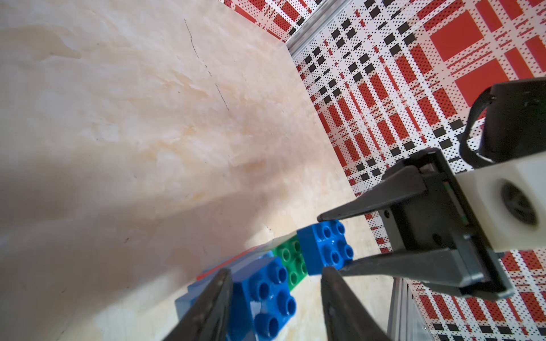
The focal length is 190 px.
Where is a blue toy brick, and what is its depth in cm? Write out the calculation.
Position in the image: (327, 250)
Edge pixels: (302, 253), (346, 241)
Apparent span = sqrt((346 - 302)**2 + (253 - 241)**2) = 46 px
True span ~ 3.5 cm
Depth = focal length * true span / apparent span = 190 * 3.5 / 46 = 14.5 cm
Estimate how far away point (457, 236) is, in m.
0.127
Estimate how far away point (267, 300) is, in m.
0.105
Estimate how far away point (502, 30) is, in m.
0.390
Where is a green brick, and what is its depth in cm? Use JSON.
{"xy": [287, 251], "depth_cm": 14.9}
